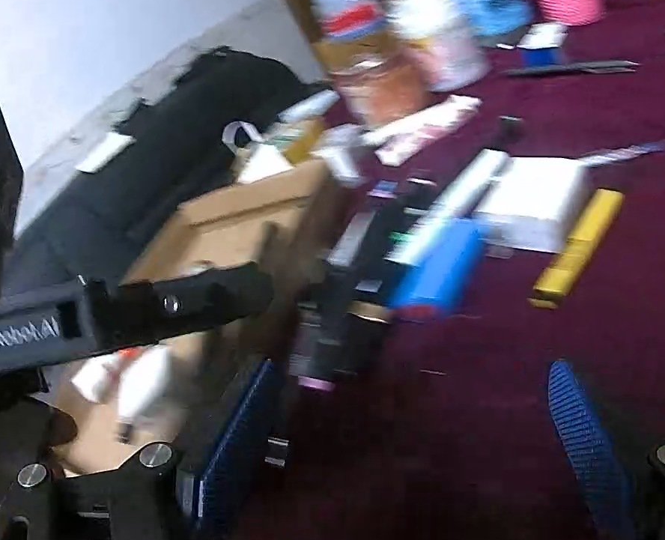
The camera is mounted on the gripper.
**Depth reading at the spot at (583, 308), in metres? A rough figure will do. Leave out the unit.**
0.2

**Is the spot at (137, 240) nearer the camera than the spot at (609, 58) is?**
no

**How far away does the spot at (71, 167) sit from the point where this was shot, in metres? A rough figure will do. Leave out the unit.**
1.3

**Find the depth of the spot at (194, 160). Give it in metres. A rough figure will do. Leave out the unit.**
1.3

